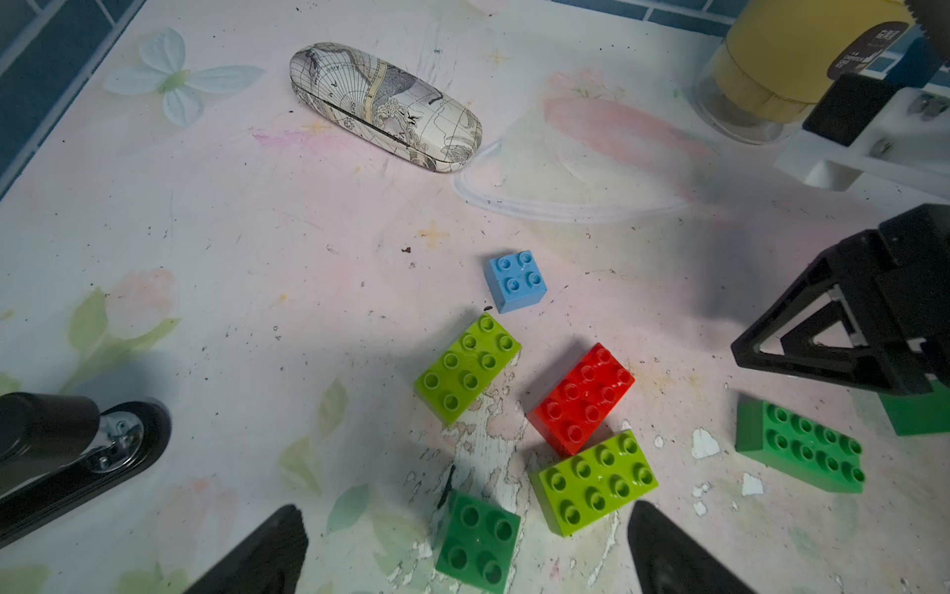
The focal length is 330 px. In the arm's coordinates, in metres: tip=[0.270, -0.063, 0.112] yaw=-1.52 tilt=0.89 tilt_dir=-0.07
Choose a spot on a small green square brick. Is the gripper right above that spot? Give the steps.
Small green square brick: pixel (477, 540)
Going straight down, the gripper lands at: (437, 490)
Offset right in the image ≈ 0.016 m
Offset up in the image ≈ -0.017 m
Image right, in the arm's axes = (cos(yaw), sin(yaw)) = (cos(-1.52), sin(-1.52)) = (0.051, -0.999)
Image up, in the arm's axes = (-sin(yaw), cos(yaw)) = (0.999, 0.051)
Move = offset right × image right + offset up × image up = 0.016 × (0.051, -0.999) + (-0.017) × (0.999, 0.051) = (-0.016, -0.017) m
Target = tip + move = (0.270, -0.063) + (-0.016, -0.017) = (0.254, -0.080) m
Distance to move = √((-0.016)² + (-0.017)²) = 0.023 m
Lined up (within 0.02 m)? 0.023 ≥ 0.02, so no
